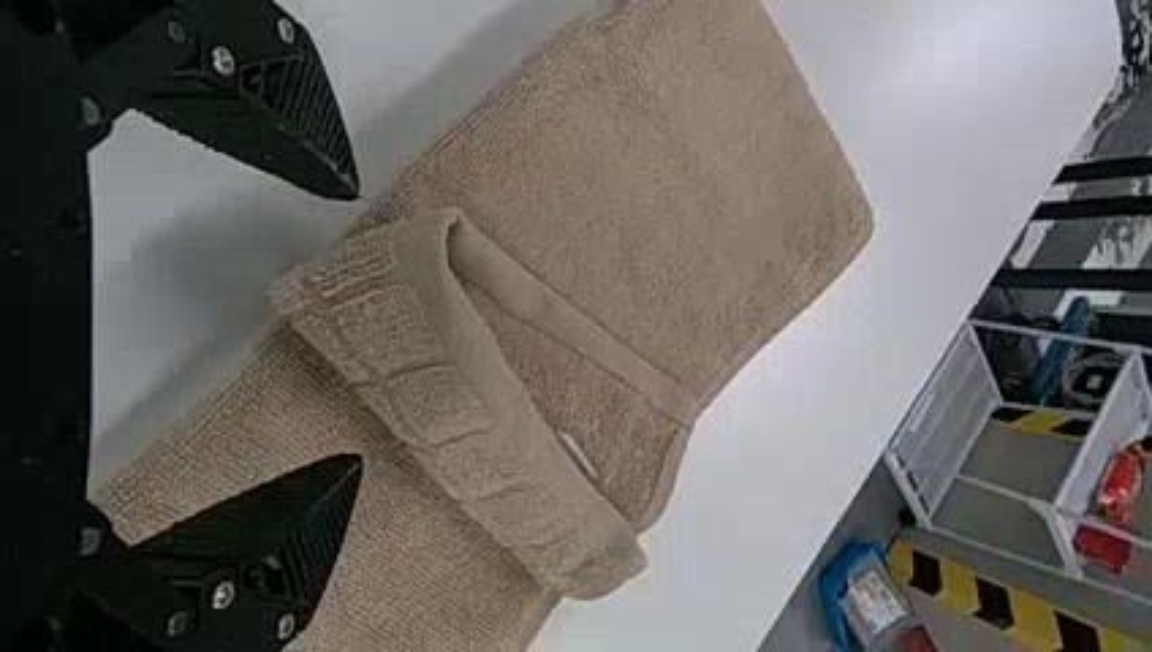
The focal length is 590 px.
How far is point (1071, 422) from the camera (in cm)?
185.6
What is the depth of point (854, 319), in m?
0.358
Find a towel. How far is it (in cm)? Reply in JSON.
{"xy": [653, 175], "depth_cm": 24.4}
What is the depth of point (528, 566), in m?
0.228
